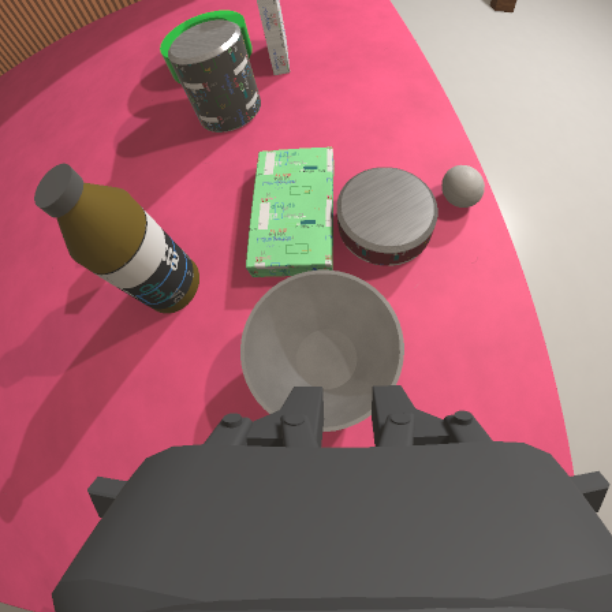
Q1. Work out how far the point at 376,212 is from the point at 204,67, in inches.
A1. 8.3

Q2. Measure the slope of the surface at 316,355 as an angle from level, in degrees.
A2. 0

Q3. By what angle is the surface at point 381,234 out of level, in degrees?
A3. 0

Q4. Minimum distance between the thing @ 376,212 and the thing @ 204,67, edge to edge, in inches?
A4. 6.0

